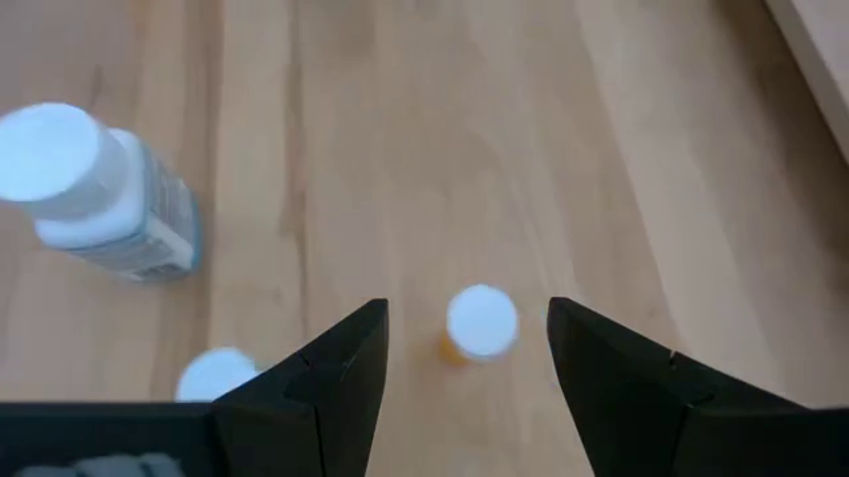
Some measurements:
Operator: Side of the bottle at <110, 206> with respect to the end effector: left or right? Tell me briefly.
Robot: Left, no doubt.
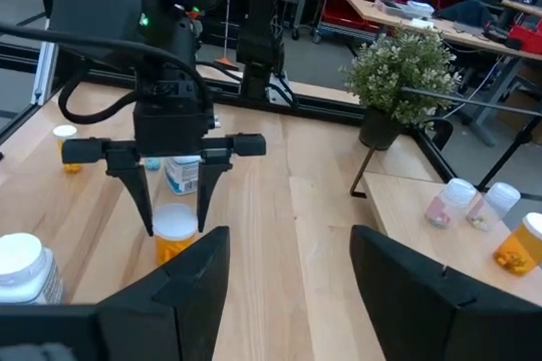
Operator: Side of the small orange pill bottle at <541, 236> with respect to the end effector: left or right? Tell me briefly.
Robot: Right, no doubt.
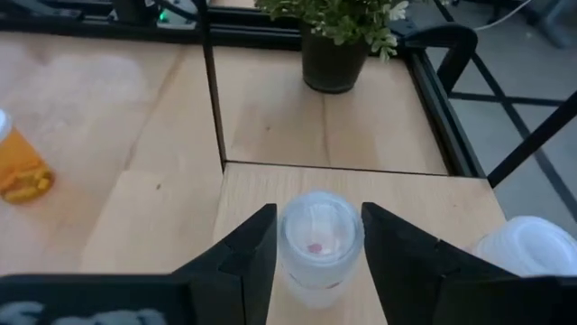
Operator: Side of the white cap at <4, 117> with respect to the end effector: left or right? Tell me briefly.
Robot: Left, no doubt.
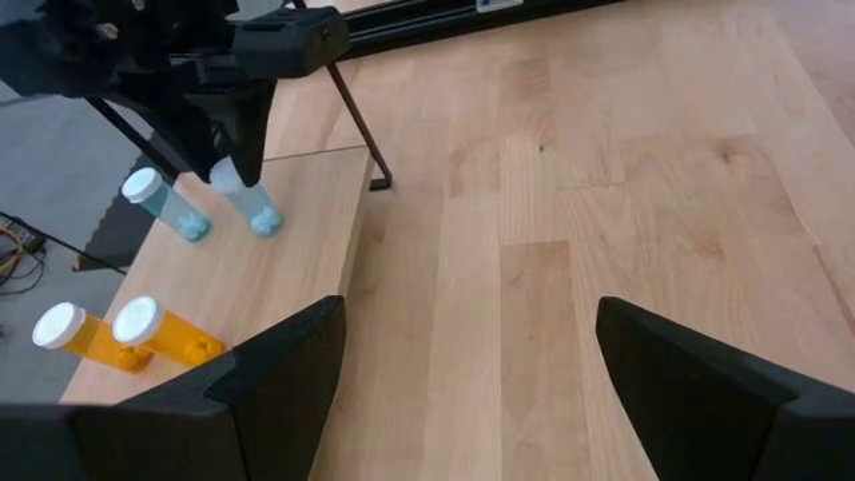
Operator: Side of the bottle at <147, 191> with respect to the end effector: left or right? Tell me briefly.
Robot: Left, no doubt.
